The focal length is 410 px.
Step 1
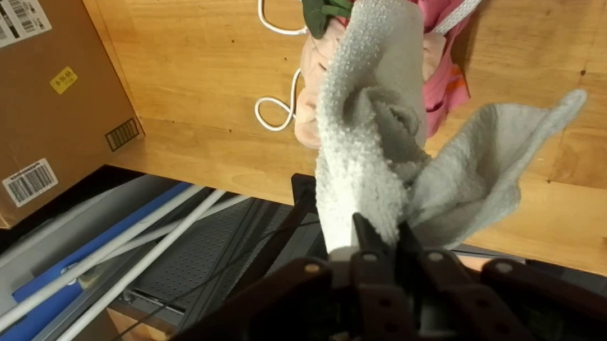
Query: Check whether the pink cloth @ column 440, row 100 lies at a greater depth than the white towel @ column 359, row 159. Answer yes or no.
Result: yes
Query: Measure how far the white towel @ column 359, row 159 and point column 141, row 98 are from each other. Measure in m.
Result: 0.756 metres
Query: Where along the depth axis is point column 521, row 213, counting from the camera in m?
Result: 0.605 metres
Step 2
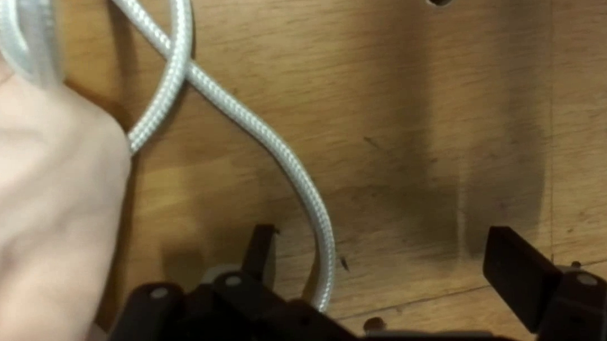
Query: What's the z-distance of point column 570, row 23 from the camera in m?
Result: 0.152 metres
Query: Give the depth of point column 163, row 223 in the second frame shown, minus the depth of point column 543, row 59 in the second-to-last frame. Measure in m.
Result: -0.329 metres
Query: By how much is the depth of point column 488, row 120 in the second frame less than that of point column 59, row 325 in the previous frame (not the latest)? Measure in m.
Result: 1.180 metres
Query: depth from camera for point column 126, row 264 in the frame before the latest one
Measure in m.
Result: 1.482 metres
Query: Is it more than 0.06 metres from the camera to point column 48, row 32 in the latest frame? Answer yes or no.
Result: yes
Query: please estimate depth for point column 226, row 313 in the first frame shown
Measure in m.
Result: 0.099 metres
